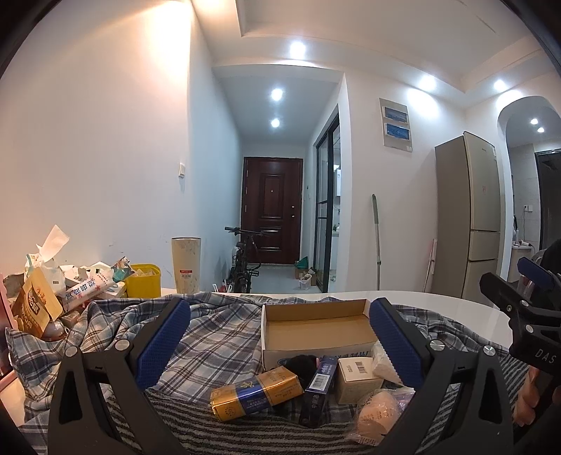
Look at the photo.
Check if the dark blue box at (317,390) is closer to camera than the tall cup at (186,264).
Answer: Yes.
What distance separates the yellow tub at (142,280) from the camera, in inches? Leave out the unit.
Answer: 16.7
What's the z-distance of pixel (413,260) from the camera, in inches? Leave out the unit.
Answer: 65.6
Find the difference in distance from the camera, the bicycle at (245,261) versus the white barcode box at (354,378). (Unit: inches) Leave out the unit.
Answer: 96.2
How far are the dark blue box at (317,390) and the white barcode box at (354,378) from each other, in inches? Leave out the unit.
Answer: 2.7
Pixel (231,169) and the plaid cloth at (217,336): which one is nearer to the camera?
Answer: plaid cloth at (217,336)
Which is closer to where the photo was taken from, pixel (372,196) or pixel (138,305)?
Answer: pixel (138,305)
